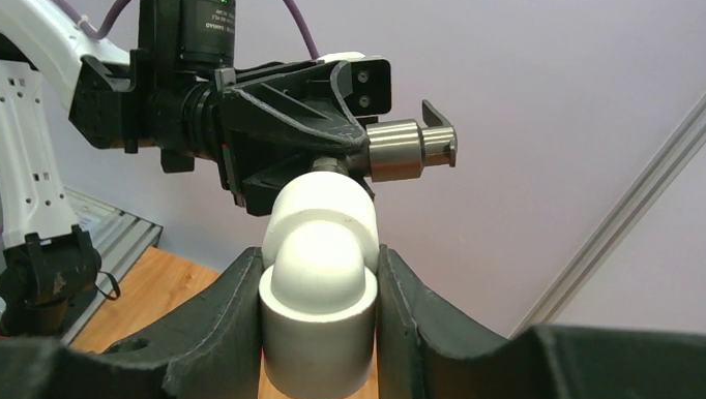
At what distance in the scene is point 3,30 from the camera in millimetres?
387

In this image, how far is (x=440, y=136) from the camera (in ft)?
0.69

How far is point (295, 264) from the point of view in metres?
0.12

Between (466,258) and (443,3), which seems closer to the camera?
(443,3)

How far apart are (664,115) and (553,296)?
0.35 metres

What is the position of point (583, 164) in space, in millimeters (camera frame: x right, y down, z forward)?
(379, -57, 761)

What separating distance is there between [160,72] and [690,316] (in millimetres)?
716

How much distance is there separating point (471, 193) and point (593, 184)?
20.2 centimetres

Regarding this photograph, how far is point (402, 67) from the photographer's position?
0.69m

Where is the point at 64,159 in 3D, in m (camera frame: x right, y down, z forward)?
(-0.516, -0.071, 0.755)

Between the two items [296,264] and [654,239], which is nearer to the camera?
[296,264]

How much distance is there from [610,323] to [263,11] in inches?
28.83

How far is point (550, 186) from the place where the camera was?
777 mm

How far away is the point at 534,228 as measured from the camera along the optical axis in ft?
2.65

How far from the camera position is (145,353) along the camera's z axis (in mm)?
63

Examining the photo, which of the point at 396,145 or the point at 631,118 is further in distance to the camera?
the point at 631,118

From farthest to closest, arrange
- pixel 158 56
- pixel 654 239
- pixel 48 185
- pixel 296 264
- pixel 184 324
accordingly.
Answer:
pixel 654 239, pixel 48 185, pixel 158 56, pixel 296 264, pixel 184 324

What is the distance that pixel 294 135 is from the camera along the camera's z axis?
0.20 meters

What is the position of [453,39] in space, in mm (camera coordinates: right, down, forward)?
(150, -239, 680)

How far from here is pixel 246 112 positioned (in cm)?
21.5

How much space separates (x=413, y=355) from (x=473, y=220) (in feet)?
2.49

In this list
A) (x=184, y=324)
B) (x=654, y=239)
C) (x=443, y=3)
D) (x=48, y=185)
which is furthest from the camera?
(x=654, y=239)

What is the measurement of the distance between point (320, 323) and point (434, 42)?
0.64 metres
